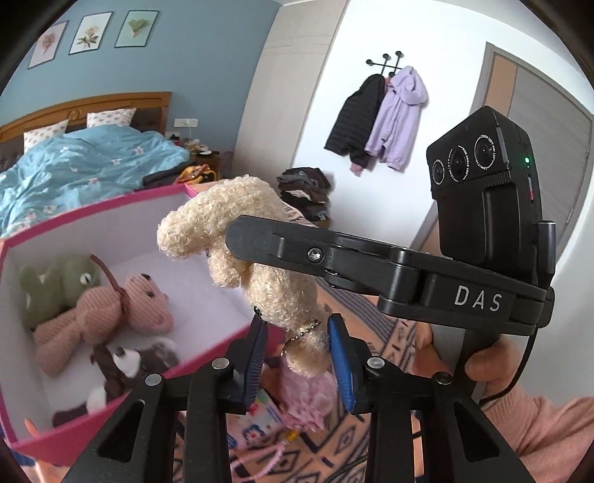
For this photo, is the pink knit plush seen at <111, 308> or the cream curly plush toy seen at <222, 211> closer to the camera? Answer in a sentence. Comparing how far the pink knit plush seen at <111, 308> and the cream curly plush toy seen at <222, 211> are from the camera, the nearer is the cream curly plush toy.
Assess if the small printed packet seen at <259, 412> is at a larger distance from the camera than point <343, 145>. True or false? False
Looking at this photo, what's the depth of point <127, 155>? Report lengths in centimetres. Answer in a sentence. Point <127, 155> lies at roughly 95.8 cm from the camera.
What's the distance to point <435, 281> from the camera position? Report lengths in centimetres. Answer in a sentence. From the lens, point <435, 281> is about 6.1 cm away.
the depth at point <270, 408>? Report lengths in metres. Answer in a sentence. The distance from the camera to point <270, 408> is 0.170 m.
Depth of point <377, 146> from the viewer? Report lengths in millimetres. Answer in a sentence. Relative to the camera, point <377, 146> sits at a depth of 1174 mm.
